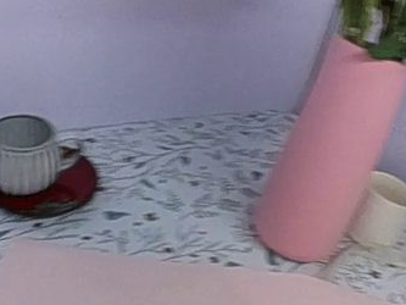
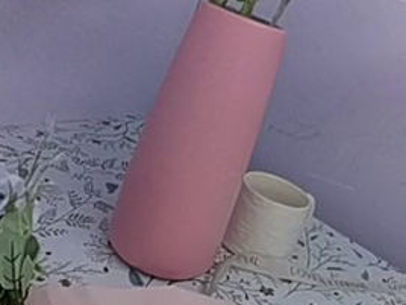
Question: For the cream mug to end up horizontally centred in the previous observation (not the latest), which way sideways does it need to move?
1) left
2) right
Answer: 2

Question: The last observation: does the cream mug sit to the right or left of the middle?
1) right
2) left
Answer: 1

